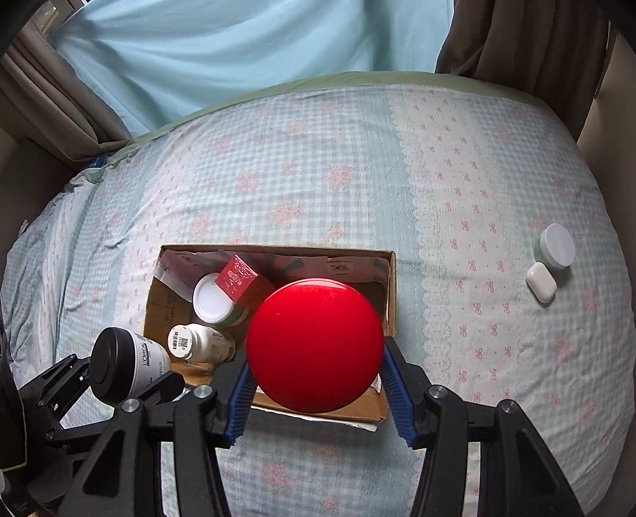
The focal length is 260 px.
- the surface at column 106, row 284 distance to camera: 46 centimeters
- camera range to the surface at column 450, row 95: 42 centimeters
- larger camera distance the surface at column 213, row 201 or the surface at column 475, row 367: The surface at column 213, row 201
